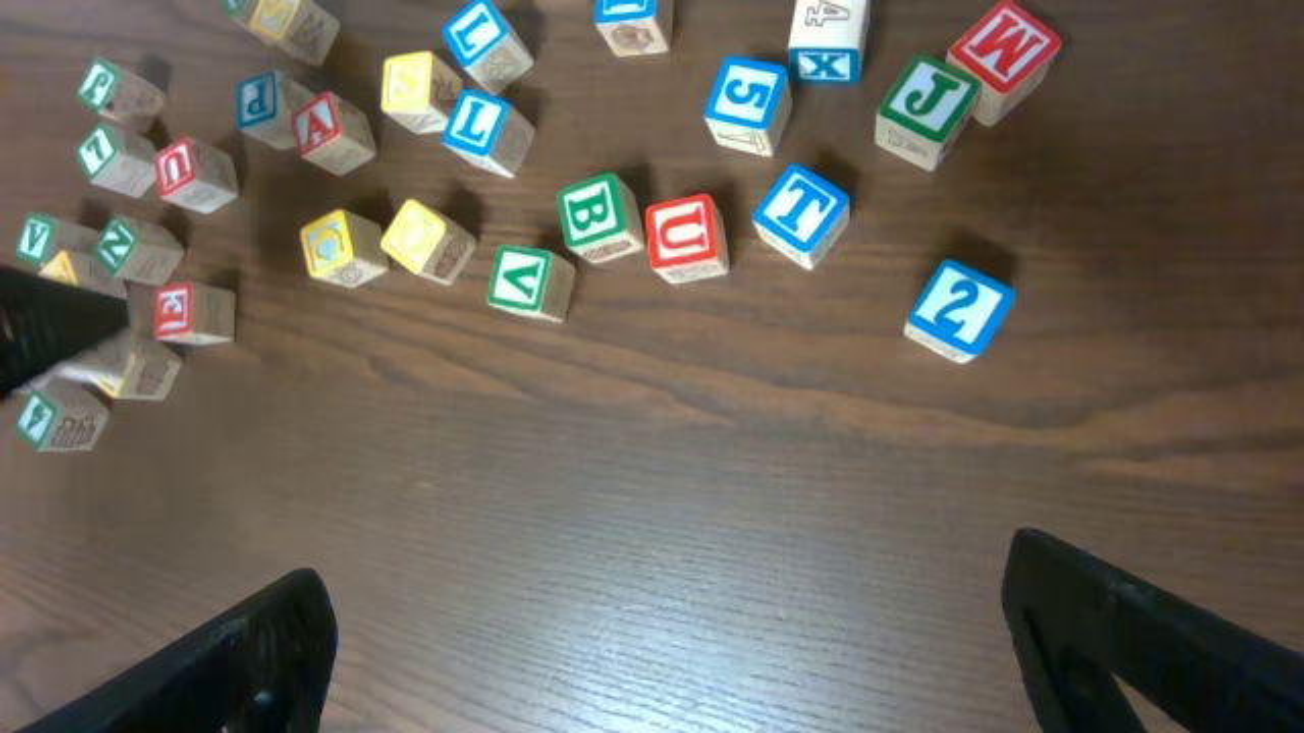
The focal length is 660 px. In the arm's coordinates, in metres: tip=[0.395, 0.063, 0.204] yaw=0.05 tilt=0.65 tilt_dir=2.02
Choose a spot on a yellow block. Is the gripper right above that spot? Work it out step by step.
Yellow block: at (418, 227)
Spot straight below the gripper: (783, 514)
Offset right in the image: about -0.173 m
Offset up in the image: about 0.140 m
Image right, in the arm's axes = (cos(yaw), sin(yaw)) = (cos(0.05), sin(0.05)) = (0.999, 0.050)
Image up, in the arm's axes = (-sin(yaw), cos(yaw)) = (-0.050, 0.999)
Move = offset right * image right + offset up * image up = -0.173 * (0.999, 0.050) + 0.140 * (-0.050, 0.999) = (-0.180, 0.131) m
New position = tip + move = (0.395, 0.063) + (-0.180, 0.131) = (0.215, 0.194) m
Distance to move = sqrt((-0.180)^2 + 0.131^2) = 0.223 m
Lined up (within 0.02 m)? 0.223 >= 0.02, so no
